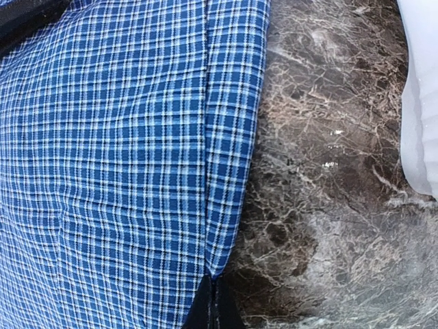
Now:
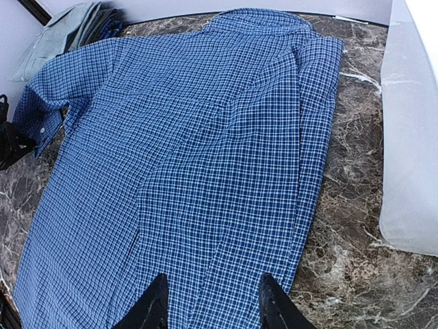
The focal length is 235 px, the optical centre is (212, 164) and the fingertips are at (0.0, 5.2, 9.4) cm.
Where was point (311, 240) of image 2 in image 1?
[253, 207]
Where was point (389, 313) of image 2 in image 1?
[409, 318]
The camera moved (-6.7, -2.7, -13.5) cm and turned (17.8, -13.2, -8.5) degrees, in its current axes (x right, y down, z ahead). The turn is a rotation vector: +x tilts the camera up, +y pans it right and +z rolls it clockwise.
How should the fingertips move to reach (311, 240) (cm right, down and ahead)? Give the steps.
Match in image 1: (253, 207)
Lens distortion: too large to triangulate
Depth: about 21.4 cm
Right of the camera: about 9.9 cm
Down from the camera: about 7.6 cm
From the fingertips = (right, down, depth) - fingertips = (9.9, 7.6, 21.4) - (0.0, 5.2, 9.4) = (9.9, 2.4, 12.0) cm
Would the fingertips close on that exact spot? no
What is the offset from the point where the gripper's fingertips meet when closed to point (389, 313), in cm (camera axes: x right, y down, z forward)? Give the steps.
Match in image 1: (409, 318)
Lens distortion: too large to triangulate
Depth: about 15.8 cm
Right of the camera: about 18.0 cm
Down from the camera: about 15.1 cm
From the fingertips = (right, down, depth) - fingertips = (18.0, 15.1, 15.8) - (0.0, 5.2, 9.4) = (18.0, 9.9, 6.4) cm
Would the fingertips close on that exact spot? no
